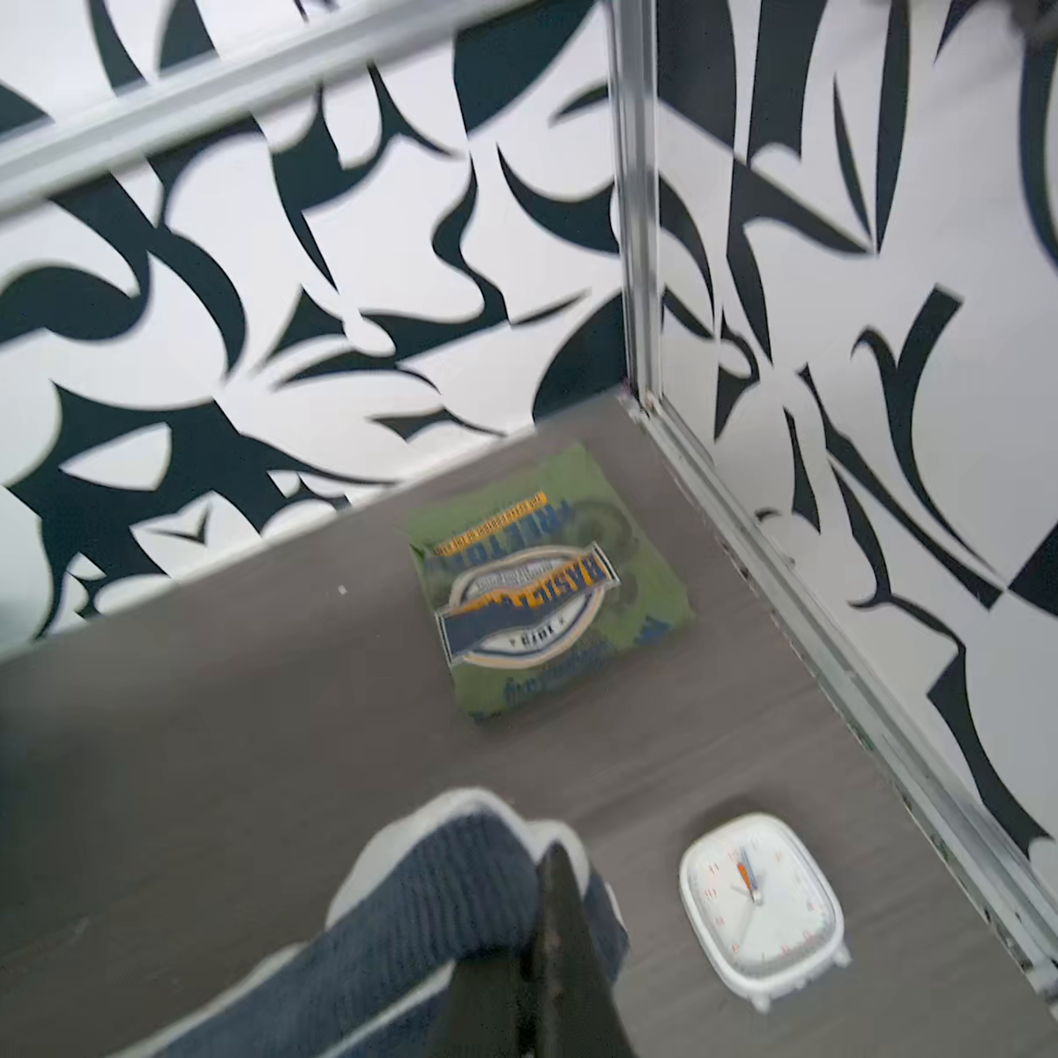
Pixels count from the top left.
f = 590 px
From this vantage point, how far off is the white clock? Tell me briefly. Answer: Looks like 39.8 cm.
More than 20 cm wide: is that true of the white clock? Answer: nope
